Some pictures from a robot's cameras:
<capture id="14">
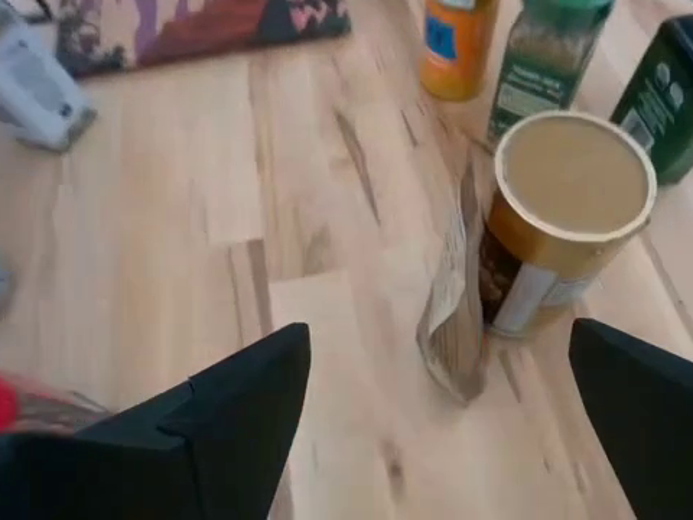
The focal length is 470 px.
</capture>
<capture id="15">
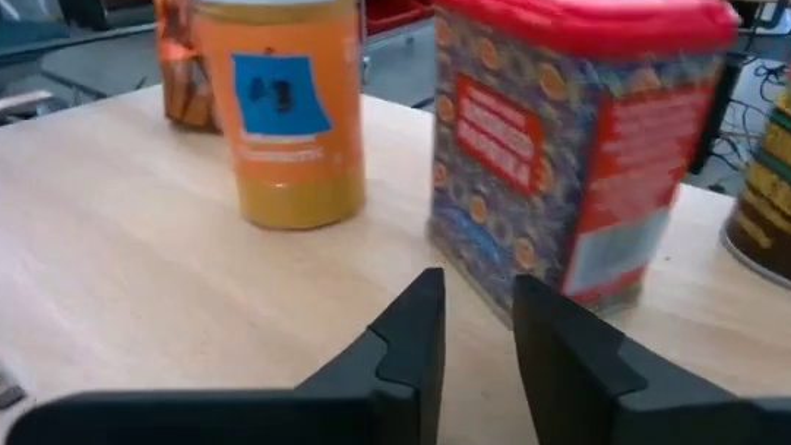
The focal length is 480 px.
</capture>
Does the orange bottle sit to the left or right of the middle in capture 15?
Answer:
Left.
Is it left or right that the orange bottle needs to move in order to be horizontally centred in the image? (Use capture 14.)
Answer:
Left.
